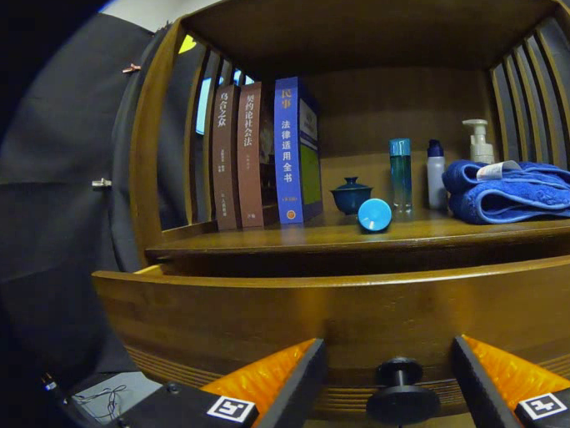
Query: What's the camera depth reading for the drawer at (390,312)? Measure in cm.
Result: 12.6
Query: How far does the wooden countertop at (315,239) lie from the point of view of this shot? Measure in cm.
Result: 24.3
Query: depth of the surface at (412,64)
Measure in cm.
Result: 47.3
